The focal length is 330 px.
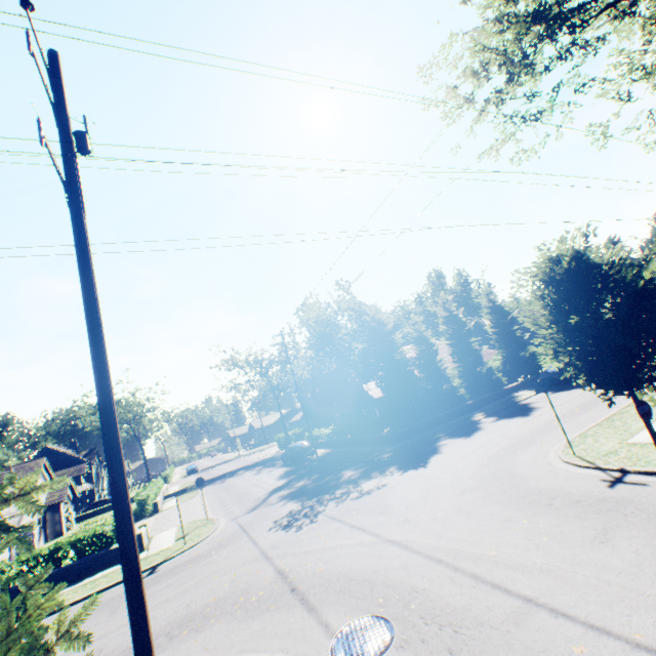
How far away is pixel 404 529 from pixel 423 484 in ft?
12.2

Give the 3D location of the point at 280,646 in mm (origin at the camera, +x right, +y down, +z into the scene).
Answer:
(-889, 5936, 6117)

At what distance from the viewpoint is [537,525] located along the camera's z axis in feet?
24.2

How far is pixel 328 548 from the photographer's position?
965 centimetres

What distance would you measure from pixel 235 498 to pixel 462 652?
20597 mm

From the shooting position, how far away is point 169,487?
4766 centimetres

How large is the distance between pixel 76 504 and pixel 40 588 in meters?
56.8

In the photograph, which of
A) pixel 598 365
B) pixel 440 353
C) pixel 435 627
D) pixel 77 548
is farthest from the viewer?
pixel 440 353

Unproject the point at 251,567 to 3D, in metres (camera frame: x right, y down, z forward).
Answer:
(-2.35, 7.38, 10.11)

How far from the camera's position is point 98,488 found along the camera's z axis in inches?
2077

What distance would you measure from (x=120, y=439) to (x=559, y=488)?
10.4m

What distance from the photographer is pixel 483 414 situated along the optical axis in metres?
23.3

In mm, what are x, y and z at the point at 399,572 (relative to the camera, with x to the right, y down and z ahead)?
(1579, 5418, 7270)

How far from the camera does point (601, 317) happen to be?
8625mm

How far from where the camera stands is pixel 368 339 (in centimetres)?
2823

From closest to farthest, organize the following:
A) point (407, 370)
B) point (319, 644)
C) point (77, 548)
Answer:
1. point (319, 644)
2. point (77, 548)
3. point (407, 370)

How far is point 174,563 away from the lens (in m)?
12.9

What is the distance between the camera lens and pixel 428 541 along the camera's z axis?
26.9ft

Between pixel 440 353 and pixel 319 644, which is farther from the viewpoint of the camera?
pixel 440 353

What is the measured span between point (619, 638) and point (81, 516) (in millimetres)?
52837

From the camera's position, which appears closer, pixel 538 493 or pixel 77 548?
pixel 538 493

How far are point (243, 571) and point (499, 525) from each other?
753 centimetres

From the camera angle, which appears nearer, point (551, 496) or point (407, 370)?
point (551, 496)
